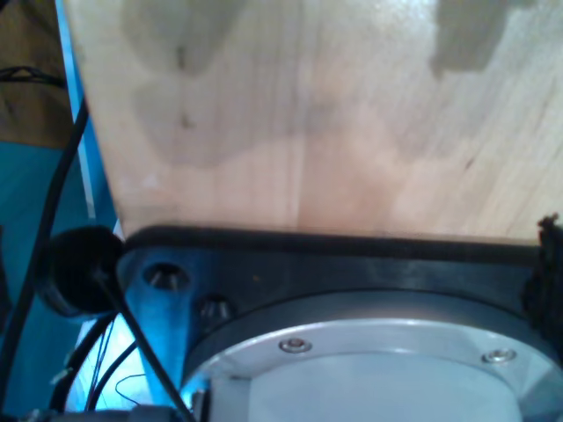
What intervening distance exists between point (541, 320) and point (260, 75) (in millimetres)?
88

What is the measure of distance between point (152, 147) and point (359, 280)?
2.40 inches

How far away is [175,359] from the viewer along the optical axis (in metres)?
0.17

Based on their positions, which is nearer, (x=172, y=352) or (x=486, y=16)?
(x=486, y=16)

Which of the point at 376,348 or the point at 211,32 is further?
the point at 376,348

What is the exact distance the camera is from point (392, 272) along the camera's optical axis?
13.7 cm

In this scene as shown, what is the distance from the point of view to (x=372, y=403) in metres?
0.13

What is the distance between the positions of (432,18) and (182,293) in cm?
9.3

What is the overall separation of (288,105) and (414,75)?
0.03m

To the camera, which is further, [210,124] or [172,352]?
[172,352]

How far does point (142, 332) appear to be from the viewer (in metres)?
0.15

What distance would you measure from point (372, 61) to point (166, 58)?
38 mm

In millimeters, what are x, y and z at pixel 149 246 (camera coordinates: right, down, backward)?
(-32, 8, -134)

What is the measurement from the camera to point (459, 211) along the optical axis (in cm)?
12.9

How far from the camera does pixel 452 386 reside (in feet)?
0.45

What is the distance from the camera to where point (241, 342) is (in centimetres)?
13.9

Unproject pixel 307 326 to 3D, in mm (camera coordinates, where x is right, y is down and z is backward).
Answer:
(7, 28, -133)

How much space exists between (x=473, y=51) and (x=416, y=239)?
0.05 metres

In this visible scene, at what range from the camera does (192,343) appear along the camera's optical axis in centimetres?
16.4

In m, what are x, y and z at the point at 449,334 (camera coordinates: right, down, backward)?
(0.042, 0.030, -0.135)

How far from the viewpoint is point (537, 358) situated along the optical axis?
0.14 metres
